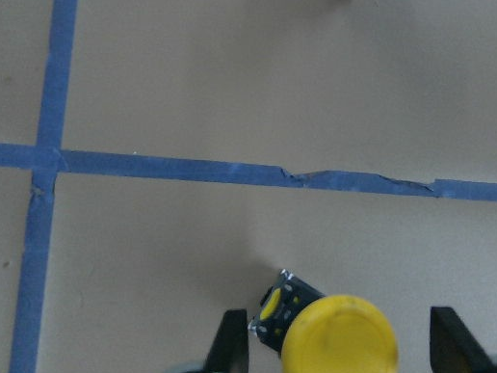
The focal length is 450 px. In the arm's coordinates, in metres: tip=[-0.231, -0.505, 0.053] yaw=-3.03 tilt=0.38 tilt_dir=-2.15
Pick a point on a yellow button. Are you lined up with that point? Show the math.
Yellow button: at (339, 354)
Where the gripper would land: (337, 330)
Error right in the picture ~ -0.006 m
Error up in the picture ~ -0.004 m
Picture right, in the arm's axes = (cos(yaw), sin(yaw)) = (cos(-3.03), sin(-3.03)) = (-0.994, -0.111)
Picture up, in the arm's axes = (-sin(yaw), cos(yaw)) = (0.111, -0.994)
Move = error right * picture right + error up * picture up = -0.006 * (-0.994, -0.111) + (-0.004) * (0.111, -0.994) = (0.006, 0.005) m
Goal = tip + move = (-0.231, -0.505) + (0.006, 0.005) = (-0.225, -0.500) m
Length of the move = sqrt(0.006**2 + 0.005**2) = 0.008 m
Lined up (within 0.02 m)? 0.008 < 0.02, so yes
